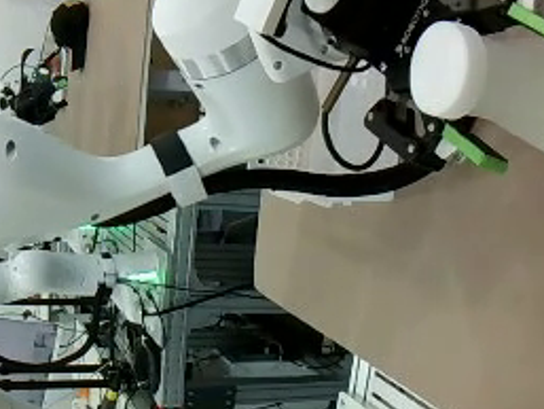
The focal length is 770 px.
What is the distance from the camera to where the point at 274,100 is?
614 millimetres

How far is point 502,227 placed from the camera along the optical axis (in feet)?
1.965

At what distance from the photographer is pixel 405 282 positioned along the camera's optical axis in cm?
71.9

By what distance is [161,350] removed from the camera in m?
1.901

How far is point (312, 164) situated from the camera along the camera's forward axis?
0.906 metres

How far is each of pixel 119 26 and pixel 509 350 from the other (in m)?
1.597

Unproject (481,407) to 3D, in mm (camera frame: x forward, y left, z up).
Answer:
(603, -176, -163)

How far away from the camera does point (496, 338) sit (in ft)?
1.954

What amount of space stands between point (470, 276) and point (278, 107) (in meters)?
0.213

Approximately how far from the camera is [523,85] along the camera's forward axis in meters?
0.406

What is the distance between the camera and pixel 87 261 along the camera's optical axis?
1933 mm

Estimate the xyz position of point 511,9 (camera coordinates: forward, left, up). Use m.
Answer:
(0.412, -0.136, 0.112)

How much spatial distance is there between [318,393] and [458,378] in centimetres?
174.2

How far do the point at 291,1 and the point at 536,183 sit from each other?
0.769 feet

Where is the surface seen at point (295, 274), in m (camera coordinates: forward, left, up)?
(0.931, -0.029, -0.084)

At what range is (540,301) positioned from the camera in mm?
551
